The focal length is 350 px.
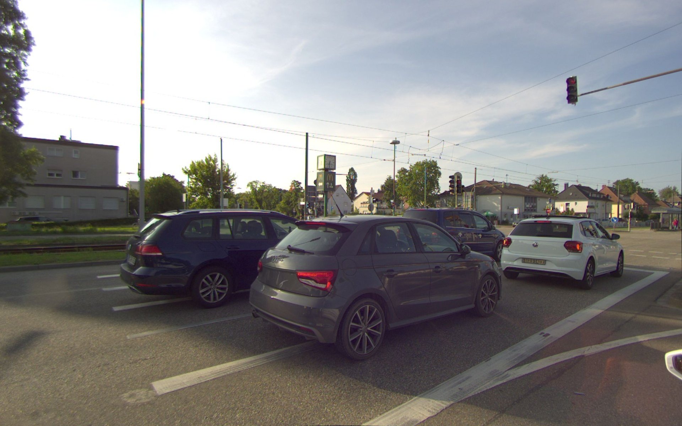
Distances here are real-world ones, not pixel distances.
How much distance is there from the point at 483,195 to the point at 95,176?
73.6 m

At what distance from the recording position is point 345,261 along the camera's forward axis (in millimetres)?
3474

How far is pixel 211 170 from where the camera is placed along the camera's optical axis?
5199 cm

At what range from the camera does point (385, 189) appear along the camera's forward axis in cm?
7544

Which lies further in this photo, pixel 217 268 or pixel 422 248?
pixel 217 268

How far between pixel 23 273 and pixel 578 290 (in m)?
11.0

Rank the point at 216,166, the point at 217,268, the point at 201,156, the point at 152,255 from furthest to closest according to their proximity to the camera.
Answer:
1. the point at 216,166
2. the point at 201,156
3. the point at 217,268
4. the point at 152,255

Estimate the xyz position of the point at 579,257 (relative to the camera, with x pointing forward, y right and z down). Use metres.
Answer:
(6.97, 4.70, 0.80)

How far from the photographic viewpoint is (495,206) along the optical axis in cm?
7632

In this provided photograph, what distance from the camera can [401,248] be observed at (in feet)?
13.2

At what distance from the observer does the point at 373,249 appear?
380cm

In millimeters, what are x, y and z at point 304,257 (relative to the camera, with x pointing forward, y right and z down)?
(3433, -379, 400)

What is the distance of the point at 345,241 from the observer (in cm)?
363

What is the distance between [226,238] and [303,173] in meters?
31.5

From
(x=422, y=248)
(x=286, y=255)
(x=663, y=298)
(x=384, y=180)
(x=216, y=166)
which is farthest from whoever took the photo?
(x=384, y=180)

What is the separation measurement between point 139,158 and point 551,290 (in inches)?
452

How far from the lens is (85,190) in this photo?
5146cm

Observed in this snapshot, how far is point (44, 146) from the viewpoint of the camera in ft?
163

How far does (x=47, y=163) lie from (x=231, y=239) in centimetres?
6061

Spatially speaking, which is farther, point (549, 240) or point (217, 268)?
point (549, 240)

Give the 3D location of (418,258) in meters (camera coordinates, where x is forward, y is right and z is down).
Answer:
(4.14, 0.88, 0.48)

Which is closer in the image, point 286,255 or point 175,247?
point 286,255

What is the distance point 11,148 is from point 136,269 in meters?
35.0
